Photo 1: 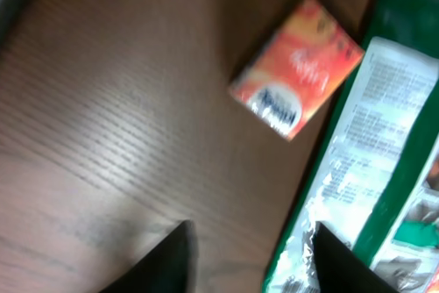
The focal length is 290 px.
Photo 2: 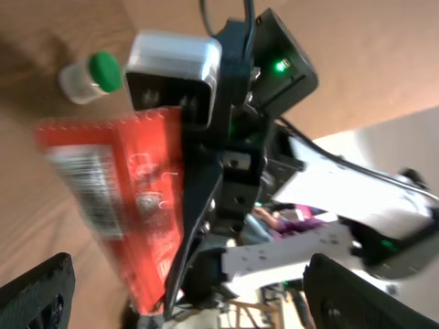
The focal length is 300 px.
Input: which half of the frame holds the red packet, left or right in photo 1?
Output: right
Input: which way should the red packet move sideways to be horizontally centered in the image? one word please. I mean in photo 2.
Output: right
